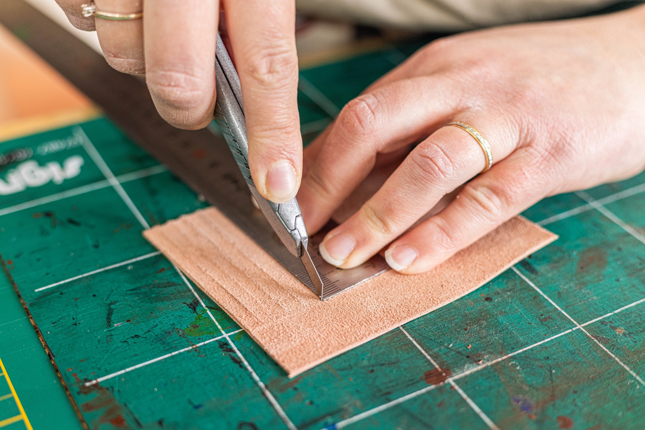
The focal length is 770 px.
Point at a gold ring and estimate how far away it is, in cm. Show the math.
Pixel: (479, 141)
Edge pixels: (458, 122), (492, 164)
Size in pixels = √((492 − 458)² + (164 − 122)²) = 54 px
True size ≈ 1.8 cm
Depth = focal length × true size ÷ size in pixels = 770 × 1.8 ÷ 54 = 25.7 cm
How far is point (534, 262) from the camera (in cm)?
25.6
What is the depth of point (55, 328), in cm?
23.1
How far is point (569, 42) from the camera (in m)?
0.295
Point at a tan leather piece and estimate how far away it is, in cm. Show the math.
Pixel: (340, 314)
Edge pixels: (144, 233), (553, 240)
Size in pixels = √((553 − 144)² + (240 − 233)²) = 409 px
True size ≈ 12.9 cm
Depth = focal length × true size ÷ size in pixels = 770 × 12.9 ÷ 409 = 24.3 cm
